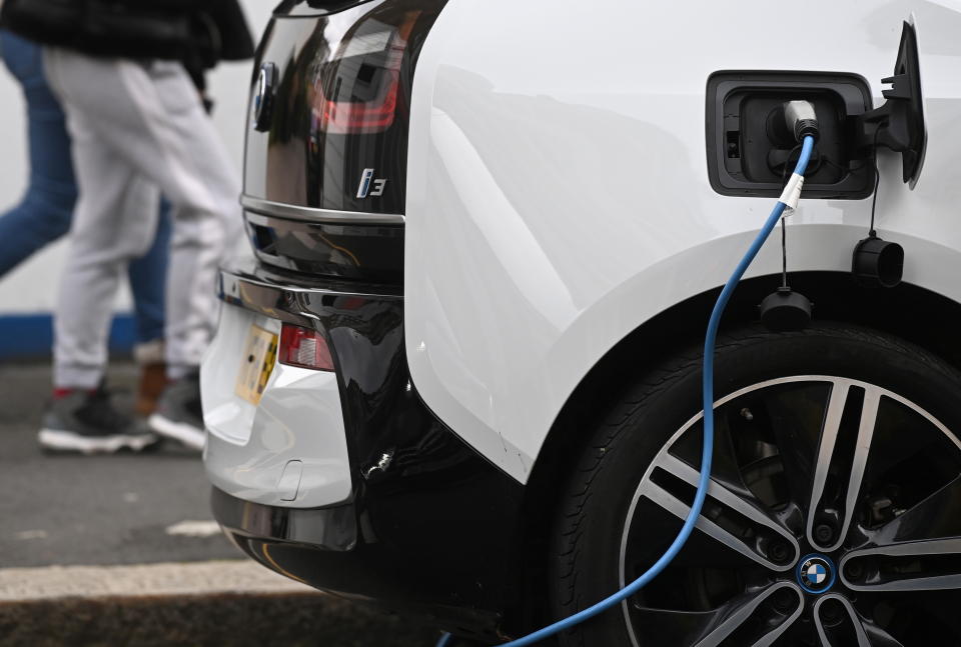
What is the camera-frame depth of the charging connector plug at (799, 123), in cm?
479.4
